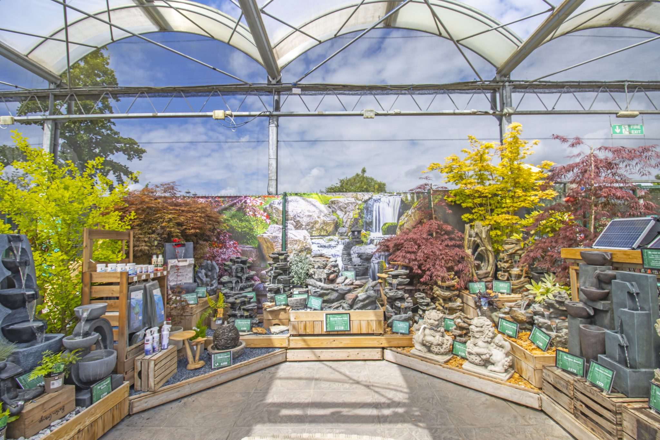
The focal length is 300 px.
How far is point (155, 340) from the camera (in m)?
3.252
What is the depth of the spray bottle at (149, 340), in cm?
317.2
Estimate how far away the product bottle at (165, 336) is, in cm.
334.0
